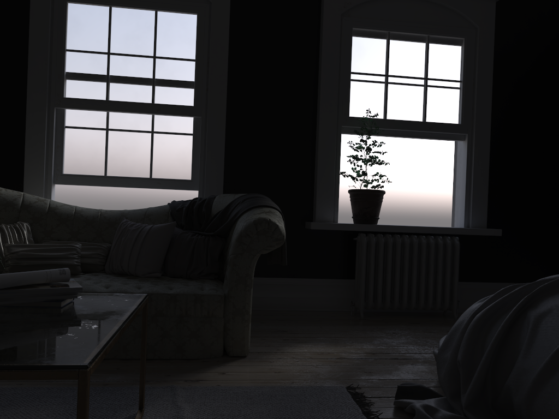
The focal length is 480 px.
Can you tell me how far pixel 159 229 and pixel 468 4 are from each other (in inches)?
155

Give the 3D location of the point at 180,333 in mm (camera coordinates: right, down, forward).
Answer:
(-651, 752, 3178)

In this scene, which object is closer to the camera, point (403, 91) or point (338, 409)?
point (338, 409)

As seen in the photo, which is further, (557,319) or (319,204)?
(319,204)

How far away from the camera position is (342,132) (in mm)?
4971

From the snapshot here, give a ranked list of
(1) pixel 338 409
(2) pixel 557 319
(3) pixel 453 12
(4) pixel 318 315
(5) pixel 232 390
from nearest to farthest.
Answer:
(2) pixel 557 319
(1) pixel 338 409
(5) pixel 232 390
(4) pixel 318 315
(3) pixel 453 12

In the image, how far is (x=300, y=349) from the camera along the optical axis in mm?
3481

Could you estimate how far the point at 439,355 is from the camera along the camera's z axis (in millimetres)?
2626

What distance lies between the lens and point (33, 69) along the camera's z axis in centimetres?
449

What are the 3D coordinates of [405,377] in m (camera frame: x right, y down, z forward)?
(0.77, 0.97, 2.95)

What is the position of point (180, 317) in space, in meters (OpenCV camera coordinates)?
(-0.65, 0.65, 3.20)

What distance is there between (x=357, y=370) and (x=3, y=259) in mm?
2649

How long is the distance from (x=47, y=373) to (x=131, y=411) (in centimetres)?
123

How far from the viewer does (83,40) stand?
460 cm

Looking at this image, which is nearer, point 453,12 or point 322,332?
point 322,332

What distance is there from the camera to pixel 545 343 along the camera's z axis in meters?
2.10

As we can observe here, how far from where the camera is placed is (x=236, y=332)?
323cm

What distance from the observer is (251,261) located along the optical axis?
3.23 meters

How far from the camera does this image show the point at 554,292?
2380 mm

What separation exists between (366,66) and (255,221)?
8.43 ft

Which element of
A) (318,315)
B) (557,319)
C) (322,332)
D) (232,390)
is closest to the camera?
(557,319)

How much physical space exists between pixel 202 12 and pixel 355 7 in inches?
60.9

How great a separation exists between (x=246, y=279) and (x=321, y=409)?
1.09m
